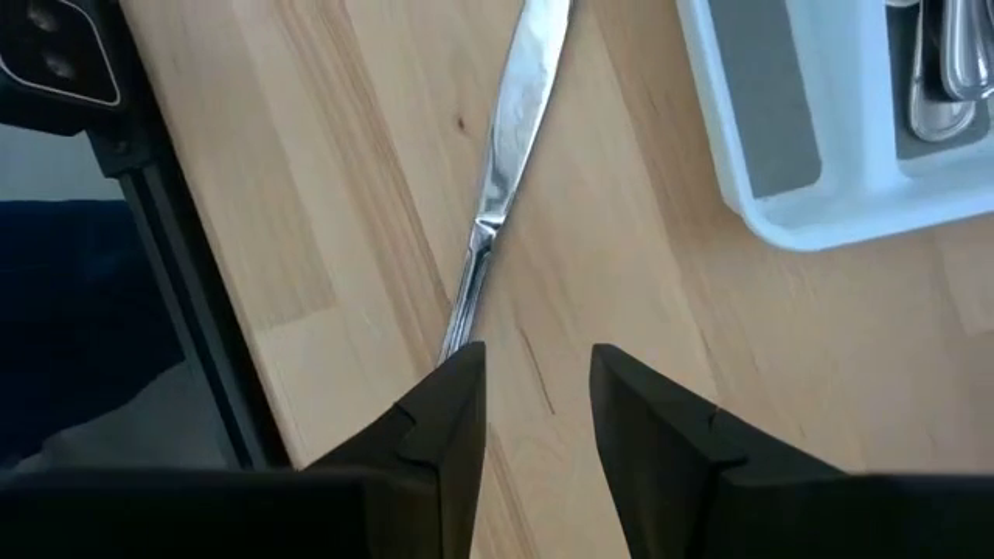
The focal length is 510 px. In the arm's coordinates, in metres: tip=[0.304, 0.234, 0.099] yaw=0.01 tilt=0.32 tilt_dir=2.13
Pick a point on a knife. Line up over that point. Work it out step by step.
Knife: at (500, 185)
Where the gripper would land: (562, 303)
Error right in the picture ≈ -0.025 m
Error up in the picture ≈ 0.048 m
Picture right, in the arm's axes = (cos(yaw), sin(yaw)) = (cos(0.01), sin(0.01)) = (1.000, 0.010)
Picture up, in the arm's axes = (-sin(yaw), cos(yaw)) = (-0.010, 1.000)
Move = error right × picture right + error up × picture up = -0.025 × (1.000, 0.010) + 0.048 × (-0.010, 1.000) = (-0.025, 0.048) m
Target = tip + move = (0.304, 0.234) + (-0.025, 0.048) = (0.279, 0.282) m
Length of the move = √((-0.025)² + 0.048²) = 0.054 m
Lined up before the move (within 0.02 m)? 0.054 ≥ 0.02, so no
